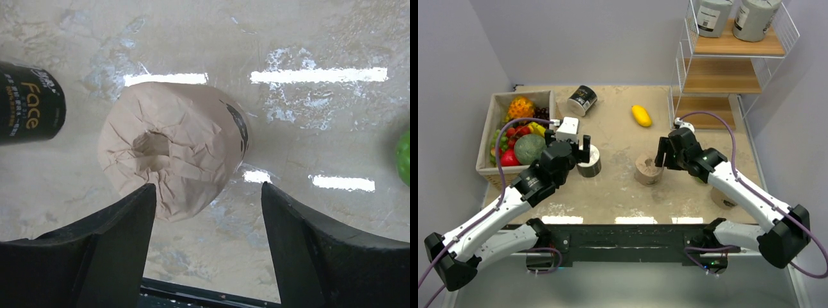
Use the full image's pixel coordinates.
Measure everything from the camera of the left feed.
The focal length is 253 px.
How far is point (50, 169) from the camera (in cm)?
36.4
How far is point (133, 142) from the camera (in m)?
0.187
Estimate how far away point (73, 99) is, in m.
0.331
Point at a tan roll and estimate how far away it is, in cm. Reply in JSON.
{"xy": [173, 155], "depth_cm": 17.6}
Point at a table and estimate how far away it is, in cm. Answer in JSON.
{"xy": [307, 128], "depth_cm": 26.0}
